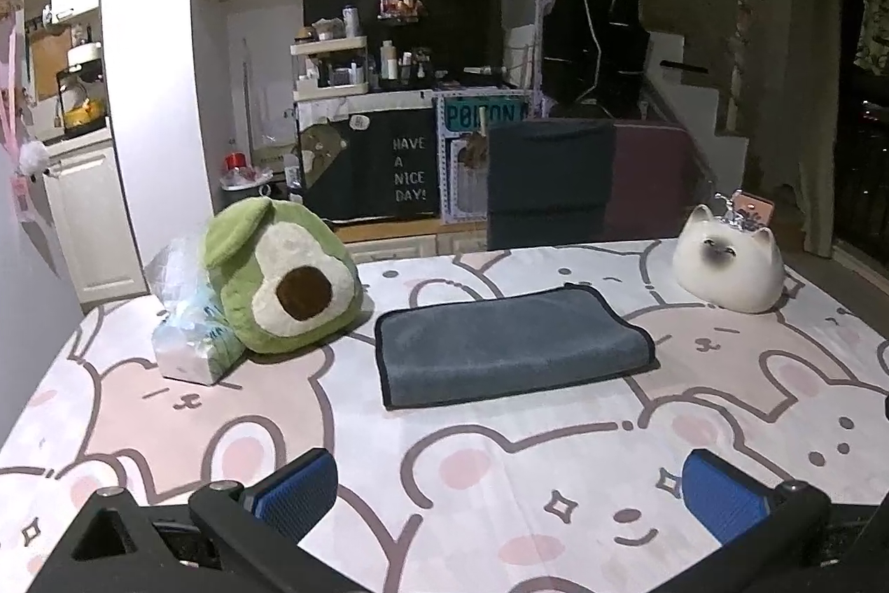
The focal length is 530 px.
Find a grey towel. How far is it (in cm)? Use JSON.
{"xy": [559, 337], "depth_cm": 60.8}
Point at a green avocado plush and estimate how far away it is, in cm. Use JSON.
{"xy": [283, 277], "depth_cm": 56.0}
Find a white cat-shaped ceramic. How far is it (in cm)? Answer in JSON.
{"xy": [722, 264], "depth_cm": 68.3}
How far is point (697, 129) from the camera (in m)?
2.332
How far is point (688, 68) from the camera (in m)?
2.123
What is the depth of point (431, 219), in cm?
235.4
